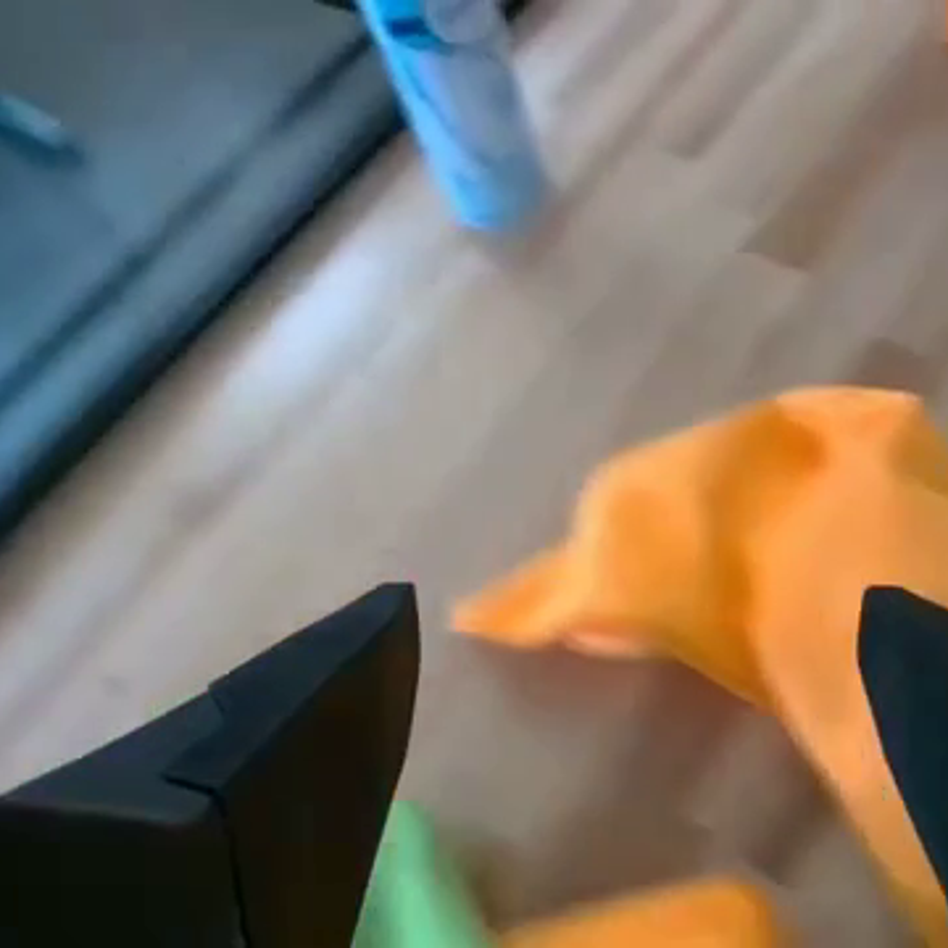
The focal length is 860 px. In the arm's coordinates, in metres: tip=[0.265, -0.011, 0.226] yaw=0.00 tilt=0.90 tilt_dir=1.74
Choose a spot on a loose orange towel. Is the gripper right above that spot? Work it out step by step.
Loose orange towel: pixel (857, 554)
Spot straight below the gripper: (738, 860)
Gap right in the picture: about 0.052 m
Gap up in the picture: about 0.091 m
Picture right, in the arm's axes = (cos(yaw), sin(yaw)) = (cos(0.00), sin(0.00)) = (1.000, 0.000)
Picture up, in the arm's axes = (-sin(yaw), cos(yaw)) = (0.000, 1.000)
Move = gap right * picture right + gap up * picture up = 0.052 * (1.000, 0.000) + 0.091 * (0.000, 1.000) = (0.052, 0.091) m
Target = tip + move = (0.265, -0.011) + (0.052, 0.091) = (0.317, 0.080) m
Distance to move = sqrt(0.052^2 + 0.091^2) = 0.105 m
Lined up (within 0.02 m)? 0.105 >= 0.02, so no
